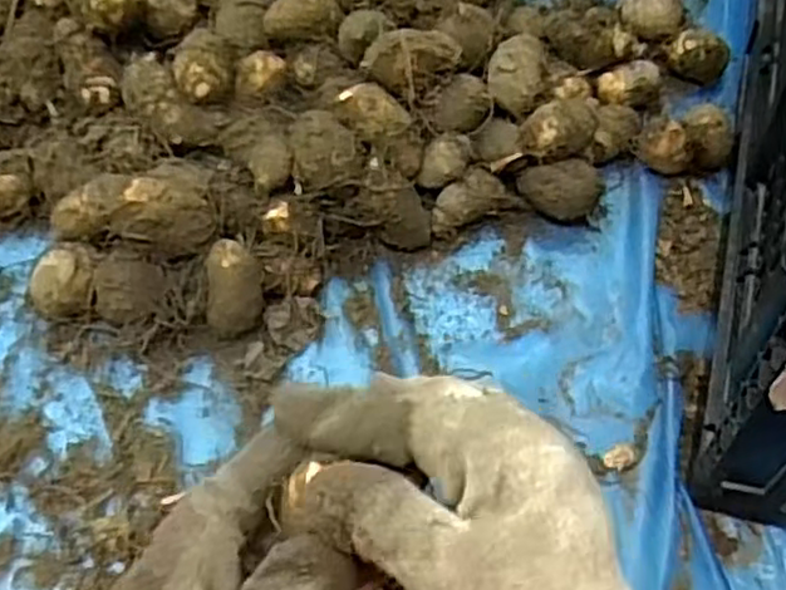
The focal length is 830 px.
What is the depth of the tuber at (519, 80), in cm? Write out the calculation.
Opposite edges: (518, 34), (518, 117)
Real size ≈ 5.3 cm
Apparent size = 117 - 34 = 83 px
Depth = focal length × real size / apparent size = 830 × 5.3 / 83 = 53.0 cm
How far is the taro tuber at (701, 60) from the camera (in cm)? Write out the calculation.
Opposite edges: (669, 42), (724, 70)
Real size ≈ 4.4 cm
Apparent size = √((724 - 669)² + (70 - 42)²) = 62 px
Depth = focal length × real size / apparent size = 830 × 4.4 / 62 = 58.9 cm
